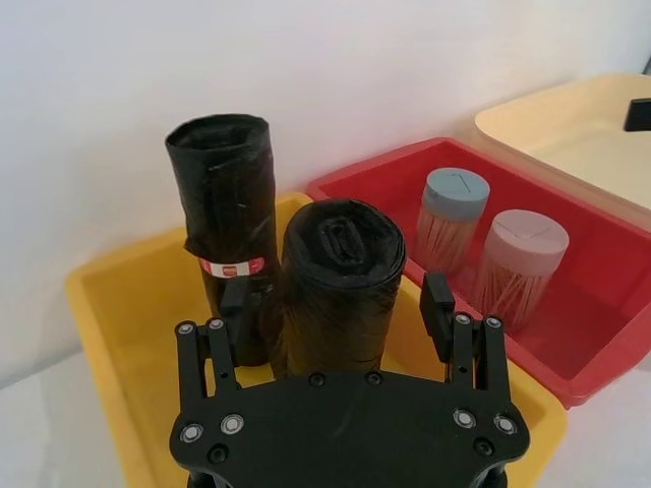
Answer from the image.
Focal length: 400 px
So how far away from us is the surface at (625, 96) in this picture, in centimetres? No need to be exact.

57

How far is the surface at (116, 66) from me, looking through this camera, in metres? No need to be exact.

0.21

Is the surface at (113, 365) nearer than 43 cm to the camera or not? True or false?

true

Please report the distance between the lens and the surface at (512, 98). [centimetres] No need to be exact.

50

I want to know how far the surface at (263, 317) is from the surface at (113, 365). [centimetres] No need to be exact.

9

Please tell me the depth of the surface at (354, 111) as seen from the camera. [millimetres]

348

